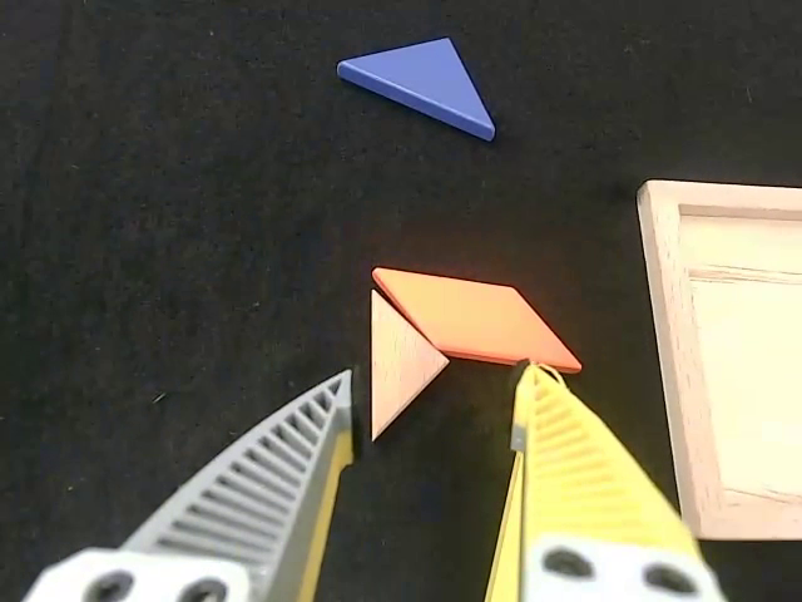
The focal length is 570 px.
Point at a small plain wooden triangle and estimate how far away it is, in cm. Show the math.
Position in the image: (399, 364)
Opposite edges: (371, 365), (445, 365)
Size in the image = 445 - 371 = 74 px
True size: about 2.3 cm
Distance from the camera = focal length * true size / size in the image = 570 * 2.3 / 74 = 17.7 cm
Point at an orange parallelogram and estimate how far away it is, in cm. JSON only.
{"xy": [476, 317], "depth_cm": 18.9}
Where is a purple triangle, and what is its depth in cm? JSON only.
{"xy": [425, 82], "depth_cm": 22.4}
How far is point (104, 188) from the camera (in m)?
0.20
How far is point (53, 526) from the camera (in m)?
0.16
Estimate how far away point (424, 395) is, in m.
0.18
